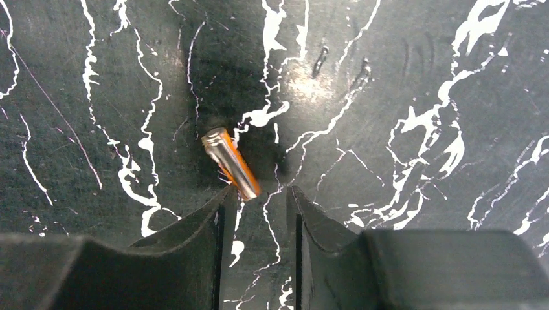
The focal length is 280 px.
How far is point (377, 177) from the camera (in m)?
0.17
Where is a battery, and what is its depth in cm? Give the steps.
Position in the image: (222, 151)
Edge pixels: (222, 170), (242, 158)
Apparent size = √((242 − 222)² + (170 − 158)²) = 23 px
True size ≈ 1.1 cm
Depth = focal length × true size / apparent size = 280 × 1.1 / 23 = 13.4 cm
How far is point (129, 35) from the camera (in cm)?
10.8
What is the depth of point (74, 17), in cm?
10.3
